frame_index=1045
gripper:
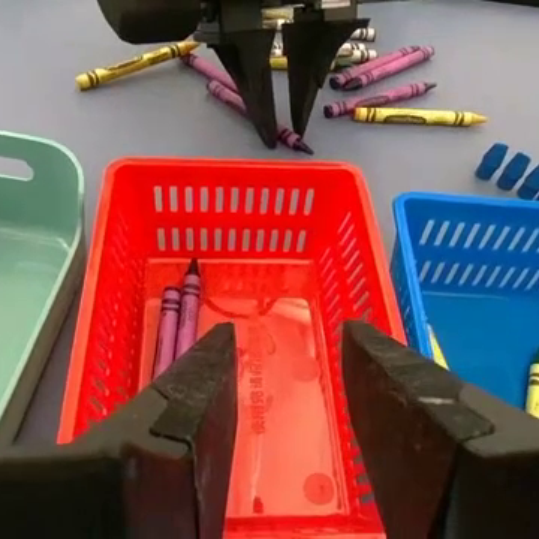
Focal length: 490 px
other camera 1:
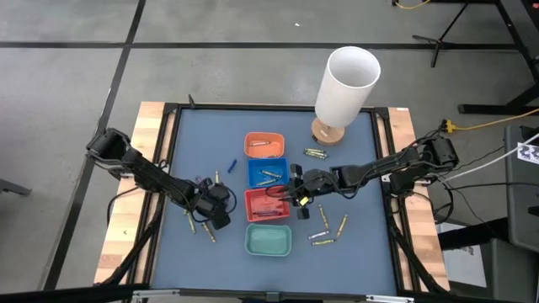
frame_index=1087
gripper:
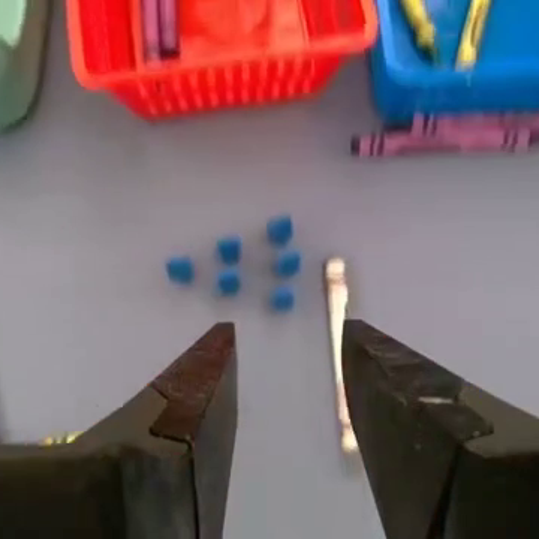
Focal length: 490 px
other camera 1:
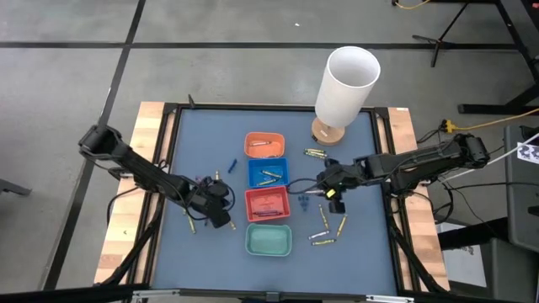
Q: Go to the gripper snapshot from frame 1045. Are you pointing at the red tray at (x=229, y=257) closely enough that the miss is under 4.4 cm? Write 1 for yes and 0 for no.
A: 1
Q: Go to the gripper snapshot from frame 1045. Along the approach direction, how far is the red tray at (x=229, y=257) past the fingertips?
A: 13.9 cm
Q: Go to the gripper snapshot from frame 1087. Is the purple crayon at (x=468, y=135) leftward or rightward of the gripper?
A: right
